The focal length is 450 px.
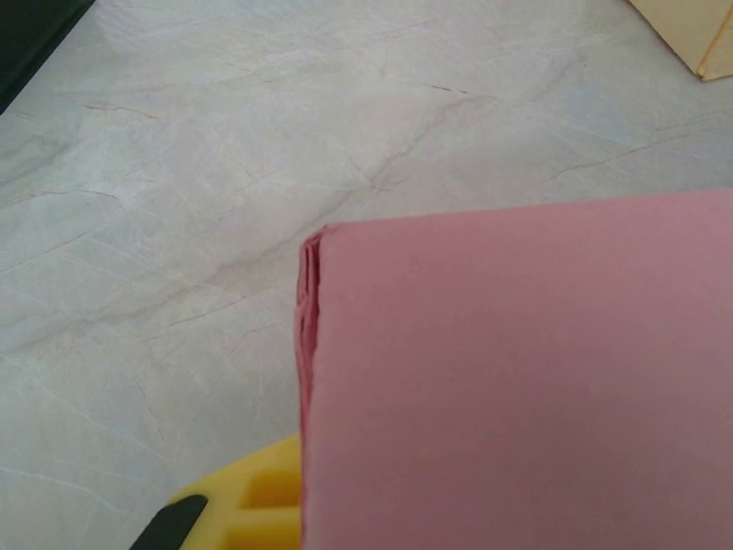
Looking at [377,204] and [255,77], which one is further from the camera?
[255,77]

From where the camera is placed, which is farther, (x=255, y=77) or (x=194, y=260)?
(x=255, y=77)

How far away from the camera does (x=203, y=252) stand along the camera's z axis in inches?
7.18

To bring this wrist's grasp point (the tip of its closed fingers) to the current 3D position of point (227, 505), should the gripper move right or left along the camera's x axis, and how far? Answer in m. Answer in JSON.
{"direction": "left", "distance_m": 0.018}

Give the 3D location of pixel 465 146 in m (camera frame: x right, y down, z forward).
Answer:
(0.046, -0.056, 0.194)

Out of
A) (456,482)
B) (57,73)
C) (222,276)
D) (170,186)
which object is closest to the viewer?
(456,482)

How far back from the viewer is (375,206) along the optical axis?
0.183 metres

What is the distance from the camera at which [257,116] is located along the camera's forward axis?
224 mm

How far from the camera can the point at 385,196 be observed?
0.185 m

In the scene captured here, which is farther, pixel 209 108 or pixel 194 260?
pixel 209 108

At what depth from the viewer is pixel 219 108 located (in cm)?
23.1

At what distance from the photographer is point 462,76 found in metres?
0.218

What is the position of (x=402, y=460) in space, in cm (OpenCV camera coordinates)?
(0.4, 1.6, 4.0)

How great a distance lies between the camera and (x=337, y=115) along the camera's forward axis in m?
0.216

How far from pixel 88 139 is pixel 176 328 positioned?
0.136 metres

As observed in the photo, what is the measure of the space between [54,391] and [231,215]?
92 millimetres

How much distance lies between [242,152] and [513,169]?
122 mm

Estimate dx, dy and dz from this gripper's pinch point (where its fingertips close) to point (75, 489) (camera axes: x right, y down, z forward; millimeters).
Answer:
(-90, 32, 47)

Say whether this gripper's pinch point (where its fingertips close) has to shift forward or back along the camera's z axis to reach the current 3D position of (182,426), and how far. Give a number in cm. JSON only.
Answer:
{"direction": "forward", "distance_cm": 5.3}

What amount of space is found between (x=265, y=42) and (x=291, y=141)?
0.291ft

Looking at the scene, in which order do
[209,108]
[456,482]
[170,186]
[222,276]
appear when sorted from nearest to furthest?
[456,482]
[222,276]
[170,186]
[209,108]

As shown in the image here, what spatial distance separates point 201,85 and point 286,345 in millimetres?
168

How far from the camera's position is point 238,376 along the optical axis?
152 millimetres

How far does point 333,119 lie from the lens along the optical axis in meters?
0.214

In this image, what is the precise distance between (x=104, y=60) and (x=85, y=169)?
0.097 metres

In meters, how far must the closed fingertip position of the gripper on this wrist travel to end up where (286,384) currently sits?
0.061

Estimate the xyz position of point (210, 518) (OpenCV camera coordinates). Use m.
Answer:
(-0.019, 0.031, 0.056)
